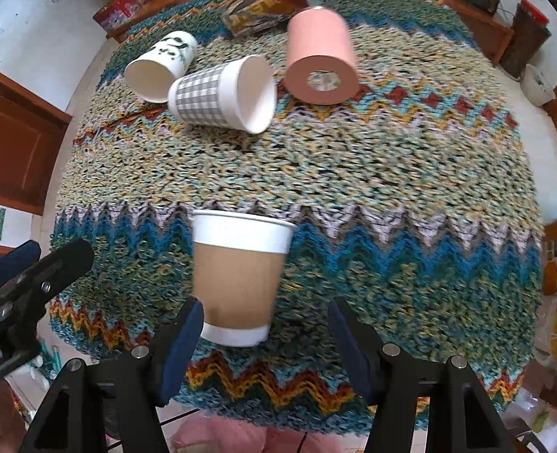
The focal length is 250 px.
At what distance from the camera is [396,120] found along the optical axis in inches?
7.72

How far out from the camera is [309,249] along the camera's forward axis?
0.632 ft

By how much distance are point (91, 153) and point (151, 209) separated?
0.18m

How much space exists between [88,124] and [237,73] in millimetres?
328

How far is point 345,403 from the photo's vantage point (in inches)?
6.35

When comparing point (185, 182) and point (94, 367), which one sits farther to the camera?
point (185, 182)

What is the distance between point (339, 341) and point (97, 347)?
0.30 m

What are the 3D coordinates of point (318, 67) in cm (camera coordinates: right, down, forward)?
(3.4, -12.8, 16.8)

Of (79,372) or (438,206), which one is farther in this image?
(438,206)

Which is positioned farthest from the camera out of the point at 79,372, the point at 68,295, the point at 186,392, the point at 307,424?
the point at 68,295

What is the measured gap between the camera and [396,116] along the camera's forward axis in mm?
198

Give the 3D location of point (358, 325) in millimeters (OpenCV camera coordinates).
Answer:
(33, 40, 91)

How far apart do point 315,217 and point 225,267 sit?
8.8 centimetres

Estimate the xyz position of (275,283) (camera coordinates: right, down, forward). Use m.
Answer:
(-0.002, 0.037, 0.158)

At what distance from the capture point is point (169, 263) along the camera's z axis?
0.21m

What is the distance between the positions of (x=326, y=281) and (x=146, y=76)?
282 mm

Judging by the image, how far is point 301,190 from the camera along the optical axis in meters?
0.20

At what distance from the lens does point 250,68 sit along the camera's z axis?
0.568 ft

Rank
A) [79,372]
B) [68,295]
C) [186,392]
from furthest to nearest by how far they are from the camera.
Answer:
[68,295] > [186,392] > [79,372]

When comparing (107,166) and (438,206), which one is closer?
(438,206)

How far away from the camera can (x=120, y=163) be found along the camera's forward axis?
0.26m

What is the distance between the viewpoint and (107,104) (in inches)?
11.46

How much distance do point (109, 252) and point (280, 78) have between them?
0.885ft
